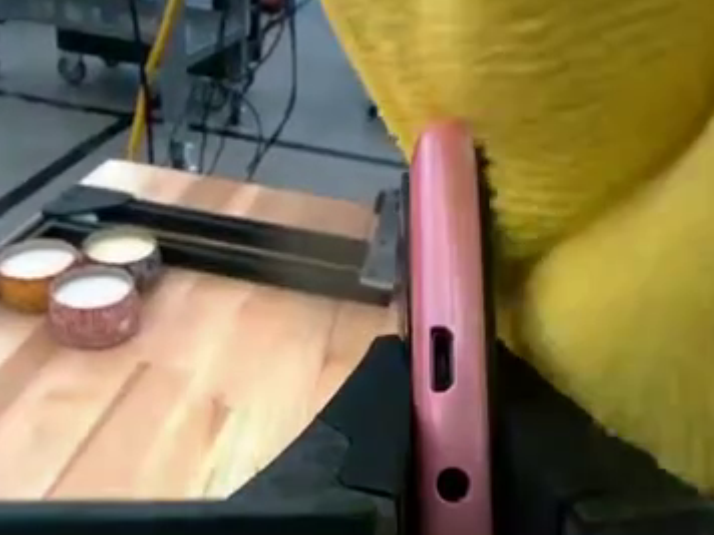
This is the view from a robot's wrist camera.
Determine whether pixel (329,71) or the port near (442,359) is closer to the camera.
port near (442,359)

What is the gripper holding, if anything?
A pink phone-like device

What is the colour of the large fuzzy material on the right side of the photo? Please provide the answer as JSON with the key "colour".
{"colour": "yellow"}

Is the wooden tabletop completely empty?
No, there are objects resting on the wooden tabletop.

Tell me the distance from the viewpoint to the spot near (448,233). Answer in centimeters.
8.5

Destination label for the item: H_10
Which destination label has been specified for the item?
The specified destination label is H_10.

